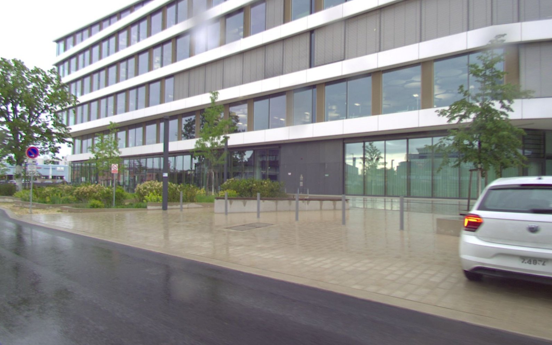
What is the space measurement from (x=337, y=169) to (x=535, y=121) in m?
12.9

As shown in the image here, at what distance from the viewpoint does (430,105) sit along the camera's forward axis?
22387mm

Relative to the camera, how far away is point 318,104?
27849 mm

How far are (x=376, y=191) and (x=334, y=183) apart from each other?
384 inches

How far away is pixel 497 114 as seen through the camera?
14.2m

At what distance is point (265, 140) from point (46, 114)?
25886 mm

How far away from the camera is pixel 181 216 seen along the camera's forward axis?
1562 cm

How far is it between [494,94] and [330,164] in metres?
14.7

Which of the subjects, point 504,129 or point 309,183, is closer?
point 504,129

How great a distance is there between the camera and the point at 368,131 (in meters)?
24.5

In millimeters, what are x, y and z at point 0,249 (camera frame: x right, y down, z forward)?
(-6311, 1710, 7819)

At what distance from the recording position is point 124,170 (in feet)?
80.8

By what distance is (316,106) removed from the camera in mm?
27880

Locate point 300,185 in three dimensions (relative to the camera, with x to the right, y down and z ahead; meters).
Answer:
(2.16, 1.08, 30.05)

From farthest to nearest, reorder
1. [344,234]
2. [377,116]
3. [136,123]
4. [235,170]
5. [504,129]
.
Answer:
[235,170]
[136,123]
[377,116]
[504,129]
[344,234]

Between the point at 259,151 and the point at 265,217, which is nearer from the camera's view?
the point at 265,217

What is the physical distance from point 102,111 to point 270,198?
139 ft

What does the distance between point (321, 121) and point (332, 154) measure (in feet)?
9.21

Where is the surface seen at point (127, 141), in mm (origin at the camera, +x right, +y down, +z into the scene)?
(-20764, -4251, 48218)

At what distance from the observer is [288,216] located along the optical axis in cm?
1517

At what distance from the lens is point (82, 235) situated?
32.2ft

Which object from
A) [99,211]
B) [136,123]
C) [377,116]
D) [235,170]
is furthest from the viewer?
[235,170]

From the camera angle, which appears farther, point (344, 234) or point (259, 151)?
point (259, 151)
